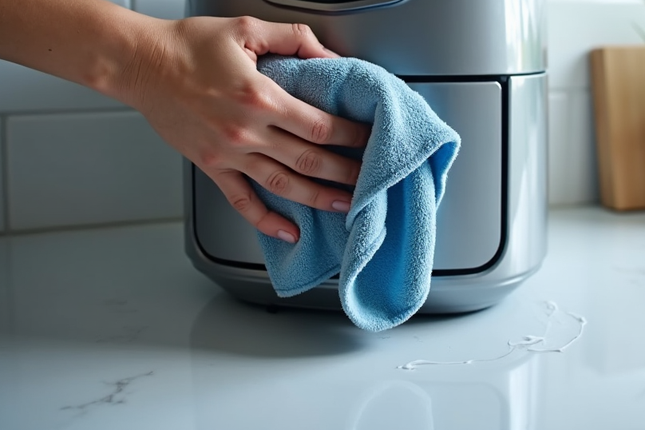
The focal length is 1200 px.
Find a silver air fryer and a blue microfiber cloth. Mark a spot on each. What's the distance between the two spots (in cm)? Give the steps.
Silver air fryer: at (420, 34), depth ≈ 87.6 cm
Blue microfiber cloth: at (377, 200), depth ≈ 82.1 cm
Difference across the image ≈ 12.1 cm
Depth difference = 87.6 − 82.1 = 5.5 cm
Distance = √(difference across the image² + depth difference²) = √(12.1² + 5.5²) = 13.3 cm
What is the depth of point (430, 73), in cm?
87.8
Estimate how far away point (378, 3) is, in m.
0.875
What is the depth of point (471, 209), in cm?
89.4
